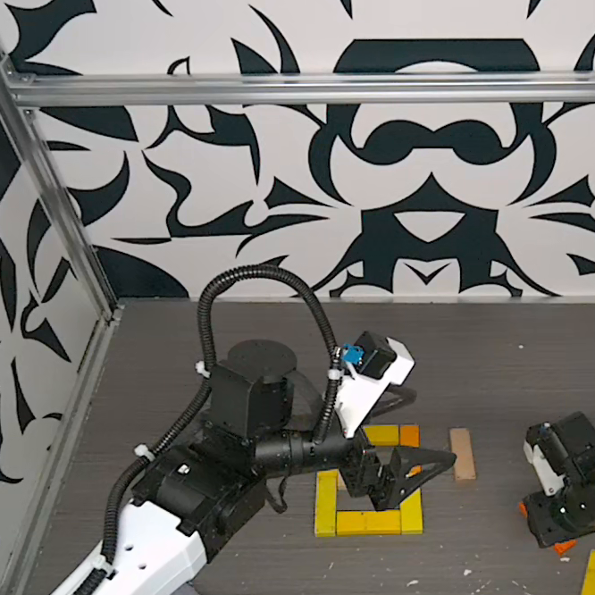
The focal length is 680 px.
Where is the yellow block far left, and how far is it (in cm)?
(325, 511), 94.3 cm
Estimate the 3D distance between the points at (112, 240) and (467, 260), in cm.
61.9
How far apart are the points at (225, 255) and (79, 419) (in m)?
0.367
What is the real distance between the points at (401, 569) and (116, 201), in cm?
74.3
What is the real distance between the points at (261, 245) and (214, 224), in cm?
8.5
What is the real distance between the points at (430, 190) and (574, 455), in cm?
54.9
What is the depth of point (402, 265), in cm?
122.5
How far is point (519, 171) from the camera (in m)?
1.075
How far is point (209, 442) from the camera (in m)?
0.562
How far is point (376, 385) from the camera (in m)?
0.591
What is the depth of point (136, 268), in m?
1.209
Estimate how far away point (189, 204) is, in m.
1.112
